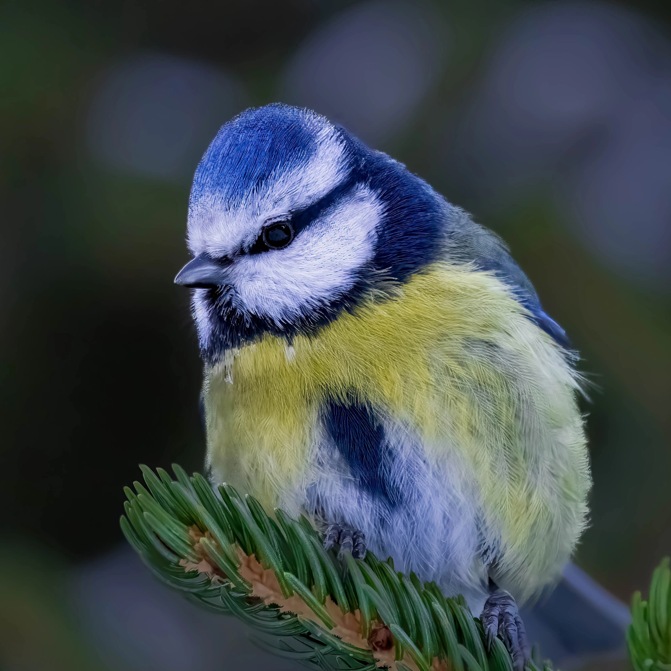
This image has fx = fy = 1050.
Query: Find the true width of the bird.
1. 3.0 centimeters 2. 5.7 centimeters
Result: 2
